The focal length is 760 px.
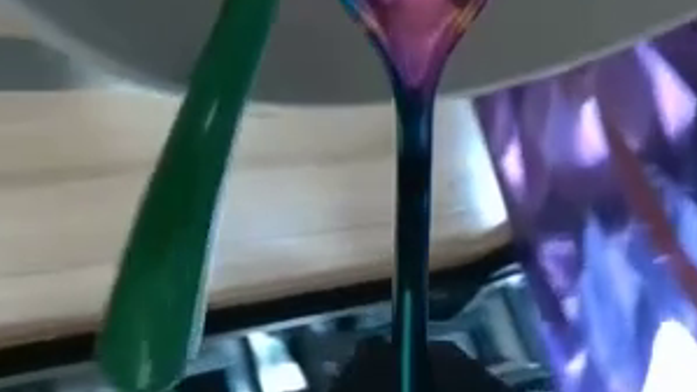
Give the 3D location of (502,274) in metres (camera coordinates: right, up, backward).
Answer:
(0.141, -0.072, -0.694)

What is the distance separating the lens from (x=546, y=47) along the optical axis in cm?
13.4

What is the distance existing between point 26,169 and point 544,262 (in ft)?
0.58

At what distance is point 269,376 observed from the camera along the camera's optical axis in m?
0.59

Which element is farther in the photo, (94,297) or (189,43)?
(94,297)

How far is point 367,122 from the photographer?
0.33 meters

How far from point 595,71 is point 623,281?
2.08 inches

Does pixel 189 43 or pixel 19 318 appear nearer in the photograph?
pixel 189 43

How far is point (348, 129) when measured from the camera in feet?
1.08

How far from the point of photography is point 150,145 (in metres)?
0.28

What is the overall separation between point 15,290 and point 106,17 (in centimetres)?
32.3

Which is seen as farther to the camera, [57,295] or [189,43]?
[57,295]

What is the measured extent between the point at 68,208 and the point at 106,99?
83 millimetres

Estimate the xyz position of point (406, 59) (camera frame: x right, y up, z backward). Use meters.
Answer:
(0.007, 0.016, -0.092)

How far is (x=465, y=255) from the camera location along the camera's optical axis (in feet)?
2.15

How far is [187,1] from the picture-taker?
0.10 metres

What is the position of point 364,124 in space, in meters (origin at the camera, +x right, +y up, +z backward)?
(0.007, 0.030, -0.329)

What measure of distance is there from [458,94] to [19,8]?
0.08 meters

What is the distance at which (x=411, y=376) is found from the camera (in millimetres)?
94

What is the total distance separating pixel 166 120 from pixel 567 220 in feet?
0.47

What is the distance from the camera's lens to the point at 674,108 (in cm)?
18.5
